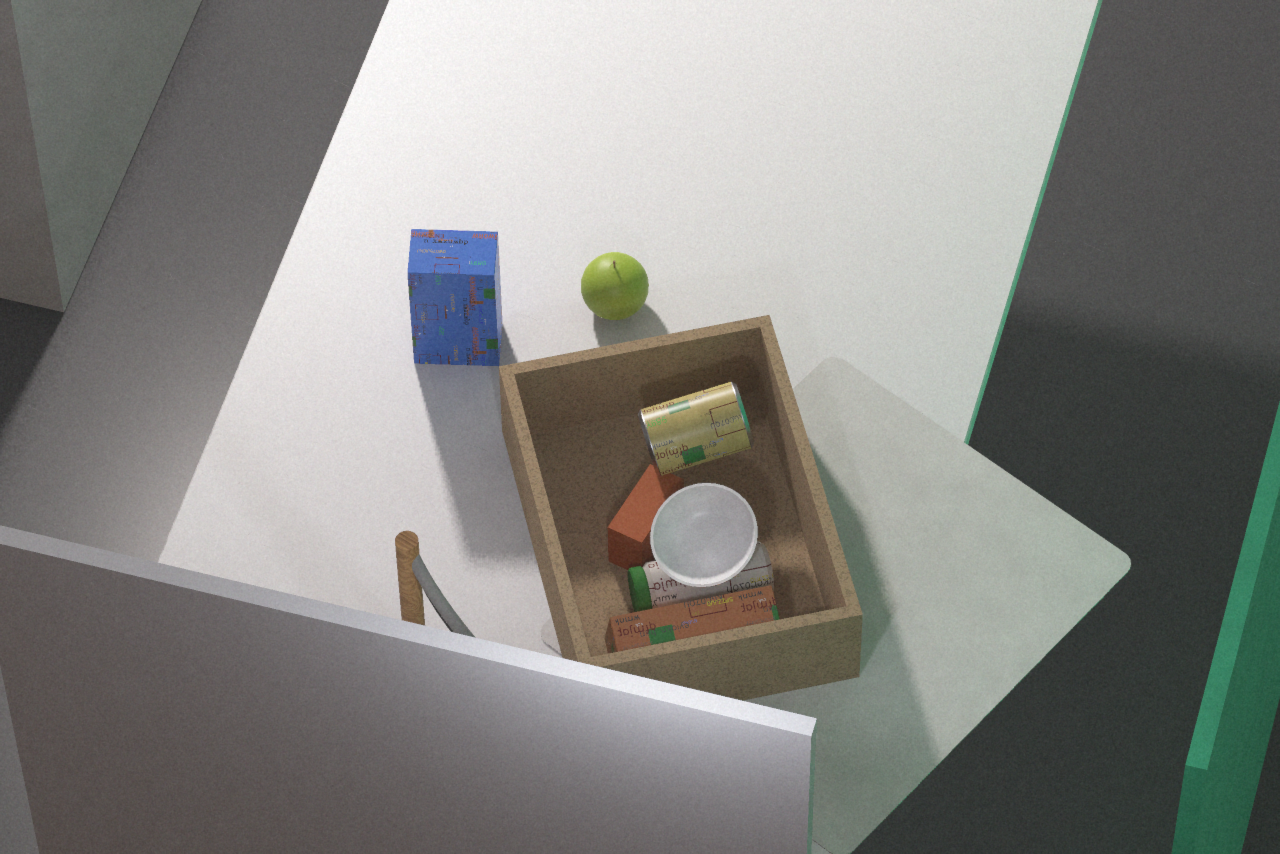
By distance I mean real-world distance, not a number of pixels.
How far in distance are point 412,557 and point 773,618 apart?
47.2cm

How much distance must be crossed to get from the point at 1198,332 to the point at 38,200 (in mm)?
1509

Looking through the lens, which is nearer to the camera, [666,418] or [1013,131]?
[666,418]

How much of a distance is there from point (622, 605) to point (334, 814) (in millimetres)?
500

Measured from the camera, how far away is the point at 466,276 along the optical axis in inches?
209.82

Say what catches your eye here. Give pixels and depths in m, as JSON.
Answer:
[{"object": "box", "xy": [455, 297], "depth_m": 5.361}, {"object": "block", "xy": [639, 519], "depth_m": 5.255}]

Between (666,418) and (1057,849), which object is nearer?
(666,418)

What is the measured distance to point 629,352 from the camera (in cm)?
532.0

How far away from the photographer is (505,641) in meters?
5.249

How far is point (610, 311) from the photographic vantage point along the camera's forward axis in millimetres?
5456

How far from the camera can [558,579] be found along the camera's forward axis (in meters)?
5.148

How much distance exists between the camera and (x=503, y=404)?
17.509 feet

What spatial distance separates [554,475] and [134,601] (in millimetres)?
792

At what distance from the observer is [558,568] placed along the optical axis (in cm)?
515.6

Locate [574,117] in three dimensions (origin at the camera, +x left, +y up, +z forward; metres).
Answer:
(0.075, 0.355, 5.667)

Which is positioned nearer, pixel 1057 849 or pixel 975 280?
pixel 975 280

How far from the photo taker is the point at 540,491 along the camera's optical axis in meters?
5.213

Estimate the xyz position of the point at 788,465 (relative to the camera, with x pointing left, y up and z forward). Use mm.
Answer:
(-160, -42, 5327)
